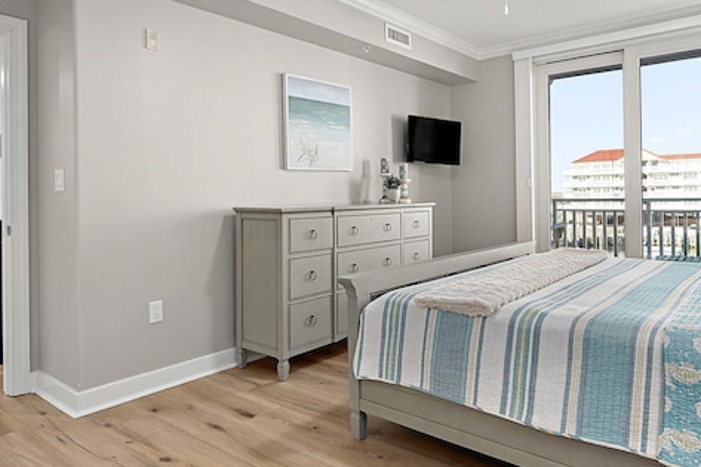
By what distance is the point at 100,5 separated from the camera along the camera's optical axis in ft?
9.01

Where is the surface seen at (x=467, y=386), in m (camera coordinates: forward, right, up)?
(1.83, 0.43, -0.55)

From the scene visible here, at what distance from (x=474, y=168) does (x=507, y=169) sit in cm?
37

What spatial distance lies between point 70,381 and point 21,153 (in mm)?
1254

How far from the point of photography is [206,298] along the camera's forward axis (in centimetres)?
329

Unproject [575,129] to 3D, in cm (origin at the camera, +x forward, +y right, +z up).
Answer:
(455, 208, 96)

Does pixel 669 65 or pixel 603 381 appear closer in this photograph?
pixel 603 381

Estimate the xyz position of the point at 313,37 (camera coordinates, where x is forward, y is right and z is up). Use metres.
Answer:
(3.68, -0.26, 1.40)

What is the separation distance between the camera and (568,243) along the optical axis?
4955 mm

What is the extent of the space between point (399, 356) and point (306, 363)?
1474mm

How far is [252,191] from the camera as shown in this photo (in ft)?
11.5

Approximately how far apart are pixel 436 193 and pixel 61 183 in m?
3.37

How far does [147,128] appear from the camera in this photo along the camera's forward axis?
2.95 meters

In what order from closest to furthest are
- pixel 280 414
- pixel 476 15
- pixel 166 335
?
pixel 280 414 → pixel 166 335 → pixel 476 15

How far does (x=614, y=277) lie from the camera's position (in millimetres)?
2364

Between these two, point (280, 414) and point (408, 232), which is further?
point (408, 232)

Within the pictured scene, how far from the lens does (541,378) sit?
1650mm

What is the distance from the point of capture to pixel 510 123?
4855 mm

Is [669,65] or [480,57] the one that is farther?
[480,57]

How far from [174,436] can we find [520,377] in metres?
1.60

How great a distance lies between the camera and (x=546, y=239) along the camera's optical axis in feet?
15.6

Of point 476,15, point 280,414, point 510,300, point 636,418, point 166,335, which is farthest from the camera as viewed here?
point 476,15

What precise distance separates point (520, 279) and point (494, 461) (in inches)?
29.6
